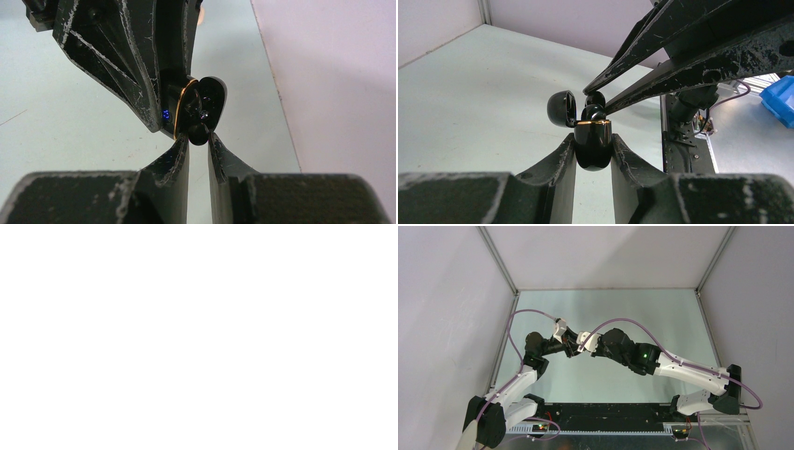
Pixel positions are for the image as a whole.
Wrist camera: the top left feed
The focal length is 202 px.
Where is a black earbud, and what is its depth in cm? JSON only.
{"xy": [198, 133], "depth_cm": 13.8}
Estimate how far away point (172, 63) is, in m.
0.14
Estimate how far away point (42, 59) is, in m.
0.32
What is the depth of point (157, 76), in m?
0.12
